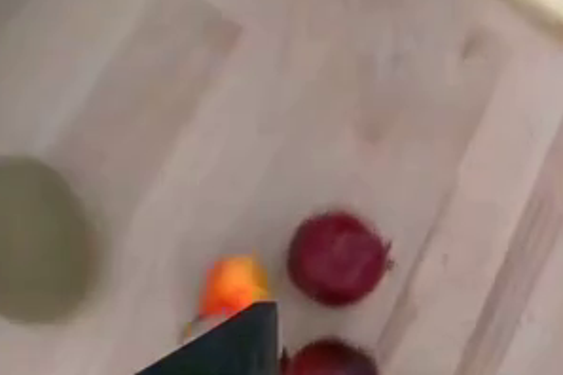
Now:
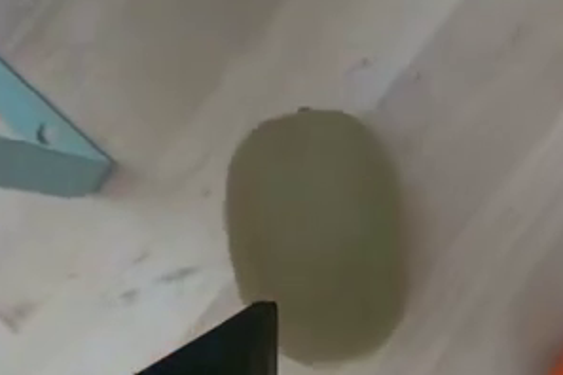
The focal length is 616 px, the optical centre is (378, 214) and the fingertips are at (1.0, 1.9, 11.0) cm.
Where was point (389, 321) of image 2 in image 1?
[82, 289]
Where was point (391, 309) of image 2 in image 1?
[82, 282]
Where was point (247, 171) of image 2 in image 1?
out of view
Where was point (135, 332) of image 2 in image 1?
out of view
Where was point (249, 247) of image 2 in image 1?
out of view
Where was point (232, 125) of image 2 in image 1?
out of view
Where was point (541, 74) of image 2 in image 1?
[159, 119]
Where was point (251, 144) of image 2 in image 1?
out of view
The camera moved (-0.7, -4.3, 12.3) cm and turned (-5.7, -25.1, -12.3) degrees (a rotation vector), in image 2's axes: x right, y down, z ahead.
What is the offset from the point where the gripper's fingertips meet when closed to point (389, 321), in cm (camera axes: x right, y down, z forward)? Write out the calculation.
Match in image 1: (82, 289)
Lens distortion: small
Corrected for the turn = (82, 289) rotated by (5.7, 25.1, 12.3) degrees = (369, 192)
Disparity in y = 192 - 321 = -129 px
Pixels from centre = 192 - 214 = -22 px
Depth = (focal length × move down - pixels from centre × move ahead) / disparity = (616 × (-4.3) - (-22) × 12.3) / (-129) = (-2648.8 - (-270.6)) / (-129) = -2378.2 / (-129) = 18.4 cm
Right of the camera = (x - centre x) × depth / focal length = (389 - 378) × 18.4 / 616 = 0.3 cm
Down from the camera = (y - centre y) × depth / focal length = (321 - 214) × 18.4 / 616 = 3.2 cm
Offset = (right, down, depth) - fingertips = (0.3, 3.2, 18.4) - (1.0, 1.9, 11.0) = (-0.7, 1.3, 7.4) cm
If I closed now, would that point be between the fingertips? no
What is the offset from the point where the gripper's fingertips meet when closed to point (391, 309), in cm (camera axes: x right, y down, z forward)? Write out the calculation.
Match in image 1: (82, 282)
Lens distortion: small
Corrected for the turn = (82, 282) rotated by (5.7, 25.1, 12.3) degrees = (370, 186)
Disparity in y = 186 - 309 = -123 px
Pixels from centre = 186 - 214 = -28 px
Depth = (focal length × move down - pixels from centre × move ahead) / disparity = (616 × (-4.3) - (-28) × 12.3) / (-123) = (-2648.8 - (-344.4)) / (-123) = -2304.4 / (-123) = 18.7 cm
Right of the camera = (x - centre x) × depth / focal length = (391 - 378) × 18.7 / 616 = 0.4 cm
Down from the camera = (y - centre y) × depth / focal length = (309 - 214) × 18.7 / 616 = 2.9 cm
Offset = (right, down, depth) - fingertips = (0.4, 2.9, 18.7) - (1.0, 1.9, 11.0) = (-0.6, 1.0, 7.7) cm
If I closed now, would that point be between the fingertips? no
